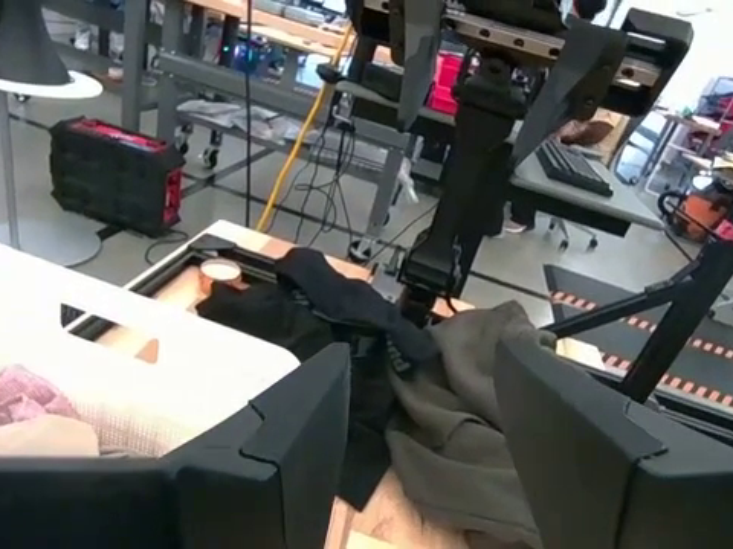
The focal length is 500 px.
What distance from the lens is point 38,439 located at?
1.073 ft

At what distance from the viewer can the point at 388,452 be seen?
1.851 ft

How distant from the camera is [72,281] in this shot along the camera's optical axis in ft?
1.17

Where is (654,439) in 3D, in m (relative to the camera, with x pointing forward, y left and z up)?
(0.061, -0.037, -0.021)

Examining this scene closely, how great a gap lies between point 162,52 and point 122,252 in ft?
3.27

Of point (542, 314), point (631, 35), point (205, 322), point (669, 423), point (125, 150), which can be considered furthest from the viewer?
point (542, 314)

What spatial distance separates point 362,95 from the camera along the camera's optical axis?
109.0 cm

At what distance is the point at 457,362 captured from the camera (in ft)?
1.99

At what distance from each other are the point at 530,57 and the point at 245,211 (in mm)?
2647

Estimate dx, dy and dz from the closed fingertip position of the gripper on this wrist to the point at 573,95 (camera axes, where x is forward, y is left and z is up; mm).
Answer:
(147, -95, 114)

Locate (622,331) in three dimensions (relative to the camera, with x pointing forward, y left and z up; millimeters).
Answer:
(2655, -1404, -315)

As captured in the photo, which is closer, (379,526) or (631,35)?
(631,35)

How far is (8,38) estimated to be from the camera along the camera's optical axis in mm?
1545

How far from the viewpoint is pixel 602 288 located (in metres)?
3.14

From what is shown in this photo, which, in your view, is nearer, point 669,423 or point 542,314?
point 669,423

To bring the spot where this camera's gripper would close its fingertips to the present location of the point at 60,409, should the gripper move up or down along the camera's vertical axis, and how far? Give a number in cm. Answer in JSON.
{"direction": "down", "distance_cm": 8.2}

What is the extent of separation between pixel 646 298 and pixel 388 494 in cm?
45.2

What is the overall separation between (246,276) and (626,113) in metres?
0.63

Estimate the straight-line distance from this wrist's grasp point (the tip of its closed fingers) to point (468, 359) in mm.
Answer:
526

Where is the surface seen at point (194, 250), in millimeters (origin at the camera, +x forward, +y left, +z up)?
(819, 281, 39)

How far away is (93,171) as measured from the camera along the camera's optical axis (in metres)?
2.18

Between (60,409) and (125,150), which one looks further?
(125,150)

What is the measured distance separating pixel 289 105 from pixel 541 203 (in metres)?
1.56

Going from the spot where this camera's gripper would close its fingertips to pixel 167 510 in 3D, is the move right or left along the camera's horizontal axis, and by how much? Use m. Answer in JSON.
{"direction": "left", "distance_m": 0.028}

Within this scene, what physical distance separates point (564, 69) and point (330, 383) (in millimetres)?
234

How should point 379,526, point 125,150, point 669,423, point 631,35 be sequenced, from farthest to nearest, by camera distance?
point 125,150, point 379,526, point 631,35, point 669,423

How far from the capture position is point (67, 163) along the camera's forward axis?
219.4 cm
